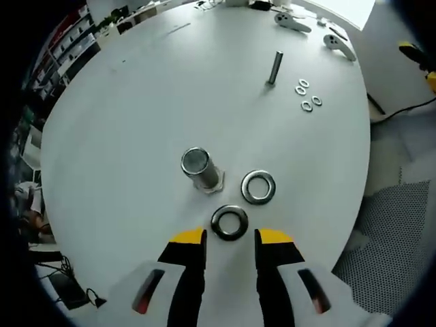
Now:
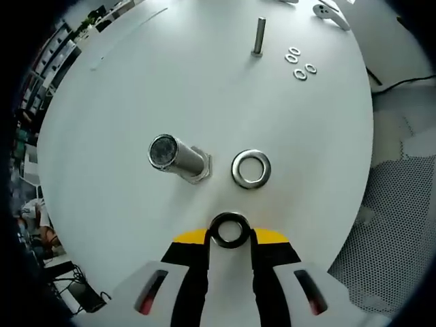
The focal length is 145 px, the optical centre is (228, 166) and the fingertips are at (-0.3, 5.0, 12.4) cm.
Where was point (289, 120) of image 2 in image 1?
[294, 147]
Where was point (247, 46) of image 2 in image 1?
[262, 75]
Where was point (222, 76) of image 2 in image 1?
[238, 101]
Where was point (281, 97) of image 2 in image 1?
[289, 126]
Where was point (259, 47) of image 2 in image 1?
[274, 78]
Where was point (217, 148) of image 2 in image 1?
[230, 166]
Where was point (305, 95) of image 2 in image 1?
[310, 125]
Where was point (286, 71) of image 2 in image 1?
[295, 102]
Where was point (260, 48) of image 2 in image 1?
[274, 79]
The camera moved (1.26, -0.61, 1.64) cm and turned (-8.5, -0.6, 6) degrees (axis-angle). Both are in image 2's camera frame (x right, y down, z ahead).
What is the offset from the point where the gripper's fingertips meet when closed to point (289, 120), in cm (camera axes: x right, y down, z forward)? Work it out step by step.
Match in image 1: (294, 147)
Lens distortion: small
With the camera's turn undone = (294, 147) rotated by (8.5, 0.6, -6) degrees = (295, 117)
Shift in x = 295 − 289 = 6 px, too small to triangulate
Depth by eye ≈ 13.3 cm
Right of the camera ≈ 6.2 cm
Down from the camera ≈ -4.6 cm
Offset = (right, down, depth) − fingertips = (6.2, -4.6, 13.3) − (-0.3, 5.0, 12.4) = (6.5, -9.6, 0.9) cm
Would the fingertips close on that exact spot? no
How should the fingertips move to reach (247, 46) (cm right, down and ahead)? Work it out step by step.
Match in image 1: (262, 75)
Lens distortion: too large to triangulate
Depth by eye ≈ 14.9 cm
Right of the camera ≈ 2.6 cm
Down from the camera ≈ -16.7 cm
Offset = (right, down, depth) − fingertips = (2.6, -16.7, 14.9) − (-0.3, 5.0, 12.4) = (2.9, -21.7, 2.5) cm
Would the fingertips close on that exact spot? no
